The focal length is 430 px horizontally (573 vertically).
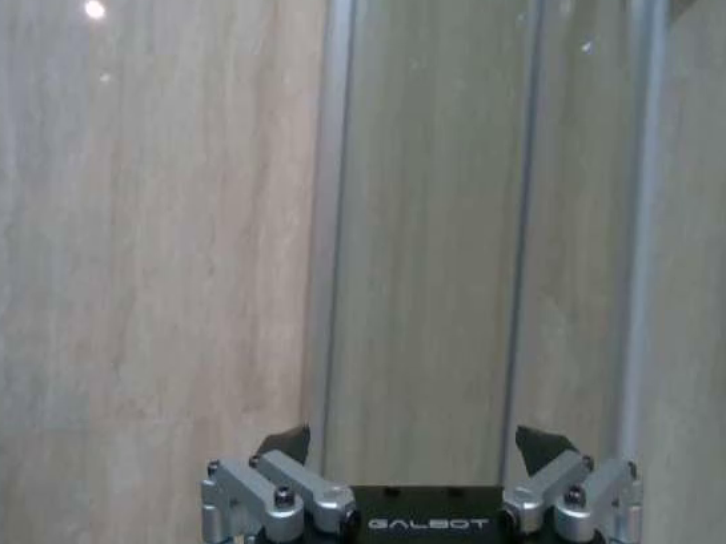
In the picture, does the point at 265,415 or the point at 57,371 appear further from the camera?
the point at 265,415

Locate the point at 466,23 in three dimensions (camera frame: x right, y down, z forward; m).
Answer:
(0.113, -0.203, 0.469)

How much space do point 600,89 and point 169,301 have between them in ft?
1.77

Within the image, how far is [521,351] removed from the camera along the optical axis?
0.36 meters

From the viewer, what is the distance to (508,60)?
406 millimetres

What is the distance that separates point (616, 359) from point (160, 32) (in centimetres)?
59.4

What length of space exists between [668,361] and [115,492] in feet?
3.70

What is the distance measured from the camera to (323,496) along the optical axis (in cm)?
12.7

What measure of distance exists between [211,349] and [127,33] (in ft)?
1.05

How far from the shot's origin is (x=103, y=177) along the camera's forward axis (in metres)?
0.56

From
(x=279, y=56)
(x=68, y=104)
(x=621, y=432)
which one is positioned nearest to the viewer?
(x=621, y=432)

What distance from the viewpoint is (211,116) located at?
612 millimetres

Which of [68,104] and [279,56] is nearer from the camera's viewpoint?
[68,104]

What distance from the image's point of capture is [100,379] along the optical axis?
1.861 ft

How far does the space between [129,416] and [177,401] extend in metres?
0.06

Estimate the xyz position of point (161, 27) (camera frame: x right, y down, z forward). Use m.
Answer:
(-0.257, -0.236, 0.580)

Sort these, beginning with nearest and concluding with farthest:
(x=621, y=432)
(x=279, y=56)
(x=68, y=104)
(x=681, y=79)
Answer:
(x=621, y=432) < (x=68, y=104) < (x=279, y=56) < (x=681, y=79)

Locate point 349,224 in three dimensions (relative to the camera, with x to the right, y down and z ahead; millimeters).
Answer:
(-20, -56, 676)

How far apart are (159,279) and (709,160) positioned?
1.14 metres

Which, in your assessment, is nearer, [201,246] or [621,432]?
[621,432]

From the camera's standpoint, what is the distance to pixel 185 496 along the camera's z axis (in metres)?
0.62

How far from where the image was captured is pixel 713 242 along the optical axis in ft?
3.02

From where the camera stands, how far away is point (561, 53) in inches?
13.82
